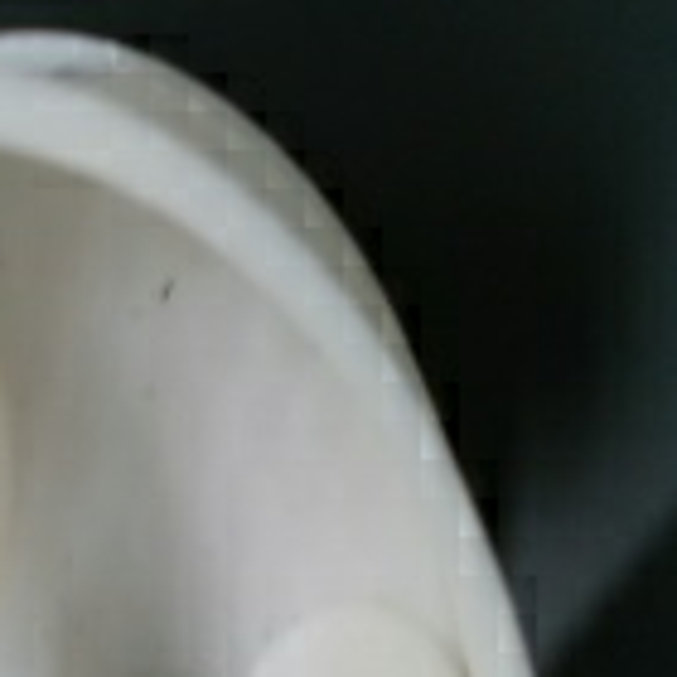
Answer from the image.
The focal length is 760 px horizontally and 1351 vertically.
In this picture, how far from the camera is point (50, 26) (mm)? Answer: Roughly 82 mm from the viewpoint.
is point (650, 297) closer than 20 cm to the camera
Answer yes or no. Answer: yes
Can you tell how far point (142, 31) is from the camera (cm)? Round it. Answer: 8 cm, roughly.
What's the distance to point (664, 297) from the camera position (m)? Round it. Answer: Estimated at 0.10 m.
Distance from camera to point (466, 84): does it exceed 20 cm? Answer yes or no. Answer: no
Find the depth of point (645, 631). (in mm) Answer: Close to 104 mm.
